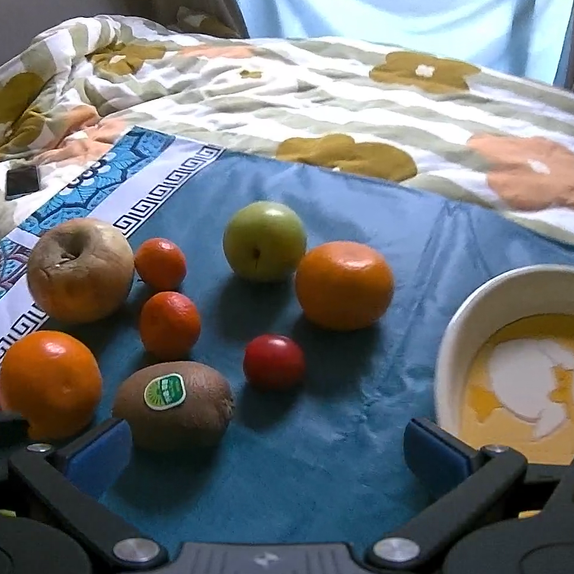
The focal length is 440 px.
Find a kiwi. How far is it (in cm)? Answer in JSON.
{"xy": [173, 407], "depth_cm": 20.4}
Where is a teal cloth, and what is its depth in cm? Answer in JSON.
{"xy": [354, 427], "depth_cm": 22.5}
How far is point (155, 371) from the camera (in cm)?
21.9
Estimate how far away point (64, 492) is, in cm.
7.1
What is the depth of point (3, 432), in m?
0.160
